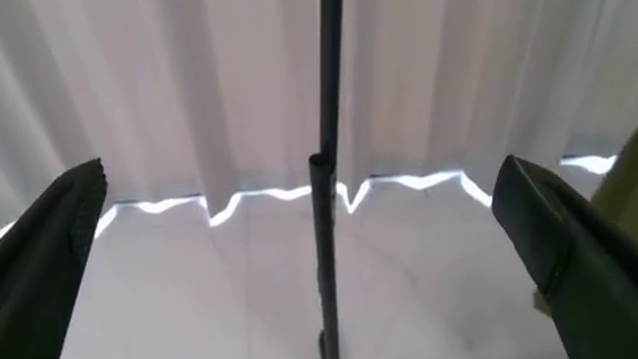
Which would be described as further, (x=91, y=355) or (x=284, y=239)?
(x=284, y=239)

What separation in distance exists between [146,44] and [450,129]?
0.885 m

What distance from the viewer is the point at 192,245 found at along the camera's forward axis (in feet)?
4.850

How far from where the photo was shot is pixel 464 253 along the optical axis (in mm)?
1445

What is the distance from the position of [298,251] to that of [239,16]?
0.662 m

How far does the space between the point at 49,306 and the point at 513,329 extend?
128.7cm

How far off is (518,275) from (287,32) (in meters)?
0.864

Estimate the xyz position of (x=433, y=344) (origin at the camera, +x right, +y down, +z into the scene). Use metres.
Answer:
(0.270, 0.397, 1.243)

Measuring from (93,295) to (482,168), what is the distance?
118.9 cm

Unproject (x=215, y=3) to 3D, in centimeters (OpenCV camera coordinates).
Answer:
(-25.0, -42.0, 119.9)

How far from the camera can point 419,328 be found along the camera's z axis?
1275mm

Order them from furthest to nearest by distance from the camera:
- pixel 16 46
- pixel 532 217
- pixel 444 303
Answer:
pixel 444 303
pixel 16 46
pixel 532 217

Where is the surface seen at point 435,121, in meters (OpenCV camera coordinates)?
(0.324, -0.163, 1.496)

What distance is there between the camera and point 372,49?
1312mm

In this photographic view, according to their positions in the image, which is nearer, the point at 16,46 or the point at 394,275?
the point at 16,46

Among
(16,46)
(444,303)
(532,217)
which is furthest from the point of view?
(444,303)

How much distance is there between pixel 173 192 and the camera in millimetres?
1587

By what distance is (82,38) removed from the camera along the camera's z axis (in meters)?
1.187

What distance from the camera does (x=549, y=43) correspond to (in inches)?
52.02

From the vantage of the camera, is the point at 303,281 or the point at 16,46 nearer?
the point at 16,46

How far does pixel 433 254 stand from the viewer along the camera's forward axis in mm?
1442

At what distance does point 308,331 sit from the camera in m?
1.271

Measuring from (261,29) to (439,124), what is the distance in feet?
1.937
